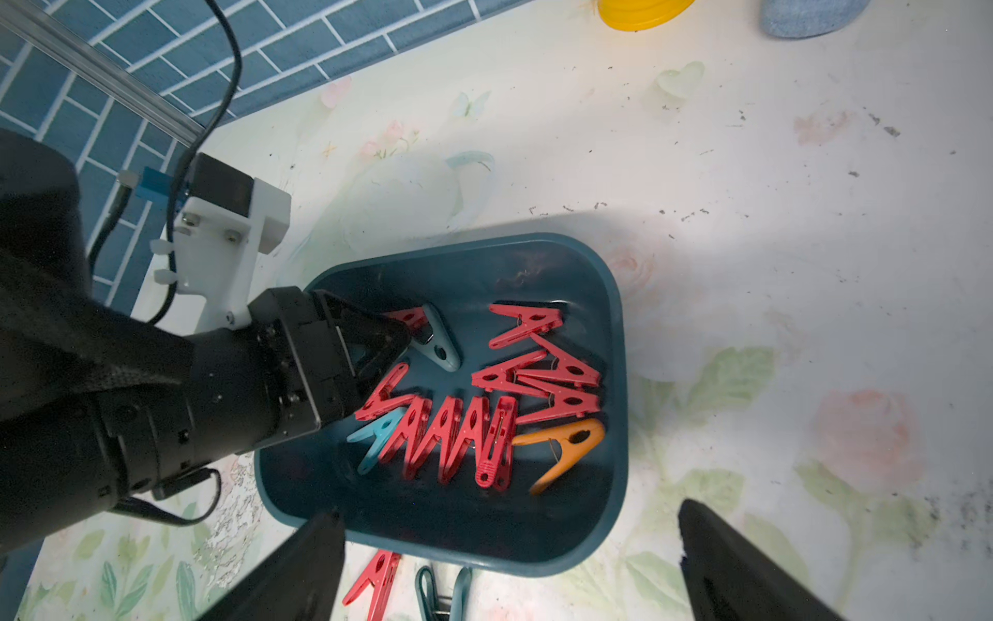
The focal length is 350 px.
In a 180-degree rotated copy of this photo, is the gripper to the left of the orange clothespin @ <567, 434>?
no
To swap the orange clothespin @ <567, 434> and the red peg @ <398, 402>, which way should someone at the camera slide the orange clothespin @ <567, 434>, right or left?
left
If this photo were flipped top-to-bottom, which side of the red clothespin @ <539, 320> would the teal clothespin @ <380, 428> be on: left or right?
left
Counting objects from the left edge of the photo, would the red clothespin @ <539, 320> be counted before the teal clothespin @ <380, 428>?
no
